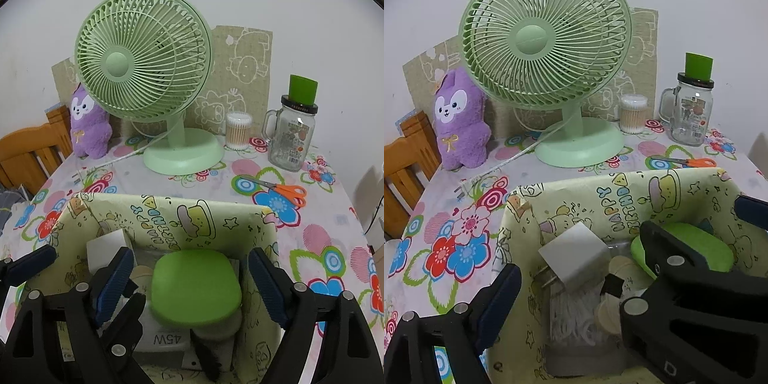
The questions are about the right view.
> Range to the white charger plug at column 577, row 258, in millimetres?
approximately 152 millimetres
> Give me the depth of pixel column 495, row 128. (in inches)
approximately 18.1 inches
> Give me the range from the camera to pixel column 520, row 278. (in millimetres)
approximately 108 millimetres
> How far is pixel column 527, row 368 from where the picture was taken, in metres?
approximately 0.091 metres
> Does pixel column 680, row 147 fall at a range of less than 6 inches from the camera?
no
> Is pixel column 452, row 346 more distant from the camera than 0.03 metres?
yes
